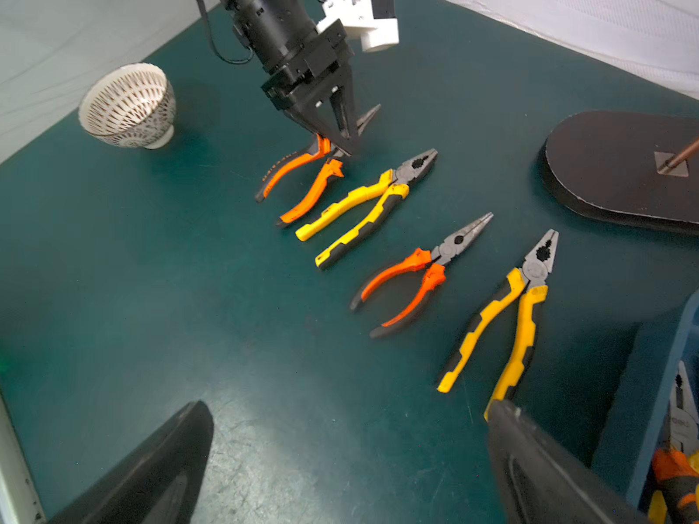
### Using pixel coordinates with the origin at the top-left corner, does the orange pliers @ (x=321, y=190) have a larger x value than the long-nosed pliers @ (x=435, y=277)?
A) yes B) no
B) no

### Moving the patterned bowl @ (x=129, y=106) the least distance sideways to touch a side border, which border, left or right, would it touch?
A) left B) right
A) left

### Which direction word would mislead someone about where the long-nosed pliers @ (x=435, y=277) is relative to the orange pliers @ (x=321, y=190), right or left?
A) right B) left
B) left

